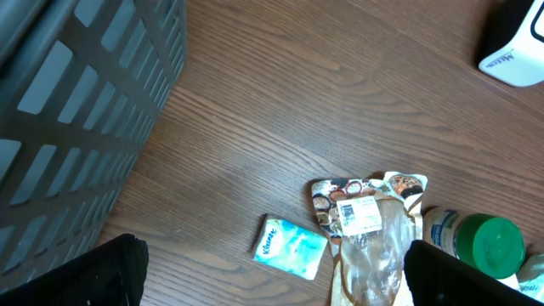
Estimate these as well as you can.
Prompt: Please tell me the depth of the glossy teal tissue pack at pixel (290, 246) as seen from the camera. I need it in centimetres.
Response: Close to 31.0cm.

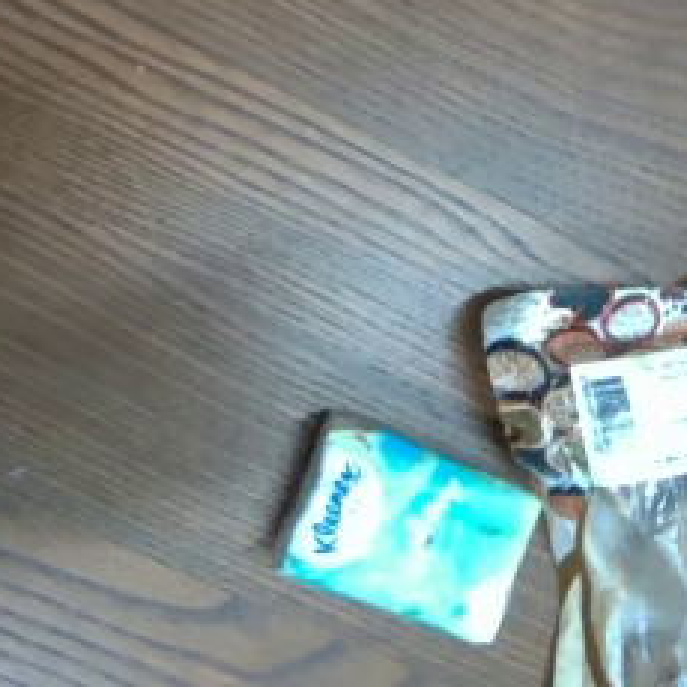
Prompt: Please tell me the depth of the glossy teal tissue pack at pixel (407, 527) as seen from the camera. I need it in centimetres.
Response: Close to 30.9cm.

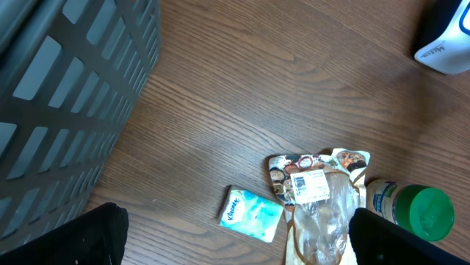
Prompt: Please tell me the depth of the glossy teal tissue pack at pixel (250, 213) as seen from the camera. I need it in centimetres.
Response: Close to 30.9cm.

